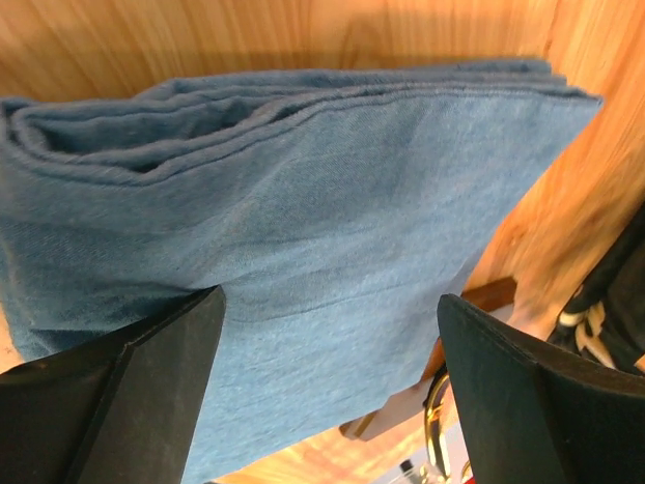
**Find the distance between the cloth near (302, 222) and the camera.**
13.3 cm

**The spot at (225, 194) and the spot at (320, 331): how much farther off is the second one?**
8.7 cm

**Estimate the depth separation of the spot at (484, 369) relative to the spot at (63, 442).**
3.6 cm

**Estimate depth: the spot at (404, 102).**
11.5 cm

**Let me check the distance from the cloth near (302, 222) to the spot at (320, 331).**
7.5 cm

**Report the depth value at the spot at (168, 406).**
10.4 cm

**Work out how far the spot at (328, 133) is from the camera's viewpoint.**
11.0 cm

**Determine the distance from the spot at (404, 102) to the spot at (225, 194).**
5.7 cm

